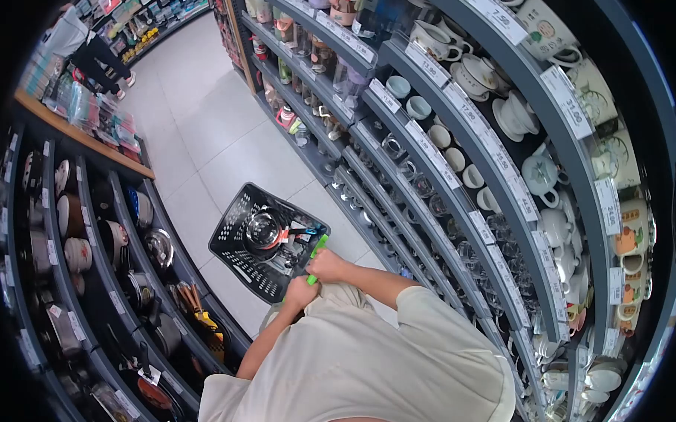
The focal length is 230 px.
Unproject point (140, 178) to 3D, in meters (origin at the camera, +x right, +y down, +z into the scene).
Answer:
(-1.448, -0.244, 1.176)

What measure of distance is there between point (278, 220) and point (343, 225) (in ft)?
1.63

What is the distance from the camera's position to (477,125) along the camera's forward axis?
324 mm

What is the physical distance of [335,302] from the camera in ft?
1.85

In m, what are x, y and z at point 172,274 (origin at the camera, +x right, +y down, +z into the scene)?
(-1.100, 0.415, 1.167)

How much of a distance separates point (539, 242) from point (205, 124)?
2.00 m

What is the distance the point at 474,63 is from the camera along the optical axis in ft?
0.94

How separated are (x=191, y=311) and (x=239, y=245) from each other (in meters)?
0.54

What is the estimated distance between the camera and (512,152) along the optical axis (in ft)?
1.20

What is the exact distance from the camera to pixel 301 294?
57.0cm

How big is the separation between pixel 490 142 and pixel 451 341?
0.33m

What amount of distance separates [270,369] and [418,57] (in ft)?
1.88

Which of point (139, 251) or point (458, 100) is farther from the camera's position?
point (139, 251)

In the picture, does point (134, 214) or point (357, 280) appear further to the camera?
point (134, 214)

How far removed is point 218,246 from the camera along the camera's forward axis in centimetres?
95.6

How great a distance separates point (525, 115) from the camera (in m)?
0.29

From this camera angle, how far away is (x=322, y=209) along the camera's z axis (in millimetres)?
1553

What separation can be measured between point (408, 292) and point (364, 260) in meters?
1.22

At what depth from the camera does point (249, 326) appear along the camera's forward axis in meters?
1.34

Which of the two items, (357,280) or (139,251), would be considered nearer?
(357,280)

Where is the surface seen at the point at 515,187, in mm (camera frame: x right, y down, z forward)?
(323, -44, 320)

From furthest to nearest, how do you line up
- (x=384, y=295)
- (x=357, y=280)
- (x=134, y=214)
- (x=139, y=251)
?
(x=134, y=214) → (x=139, y=251) → (x=357, y=280) → (x=384, y=295)

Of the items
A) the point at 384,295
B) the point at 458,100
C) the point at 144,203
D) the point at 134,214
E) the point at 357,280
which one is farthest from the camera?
the point at 144,203
